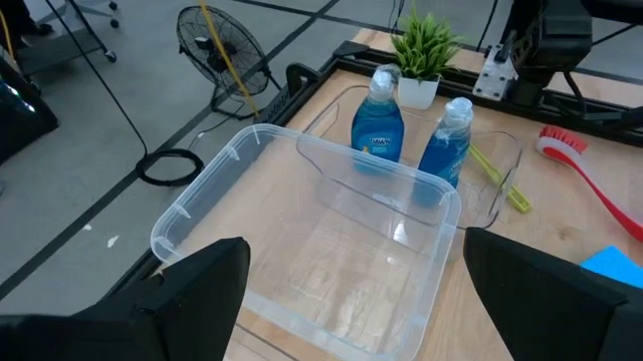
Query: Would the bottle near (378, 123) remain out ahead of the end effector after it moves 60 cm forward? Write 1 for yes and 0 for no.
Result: 0
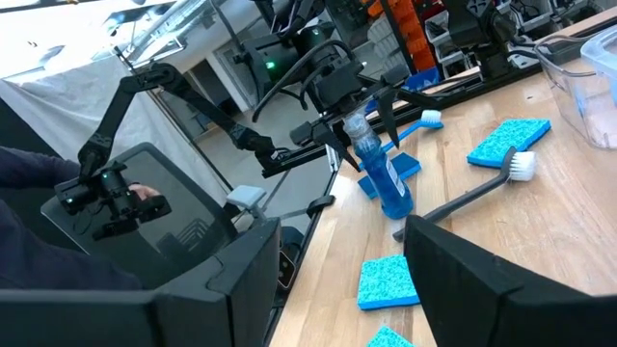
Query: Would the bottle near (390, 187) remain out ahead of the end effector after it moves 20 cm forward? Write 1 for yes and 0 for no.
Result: 1
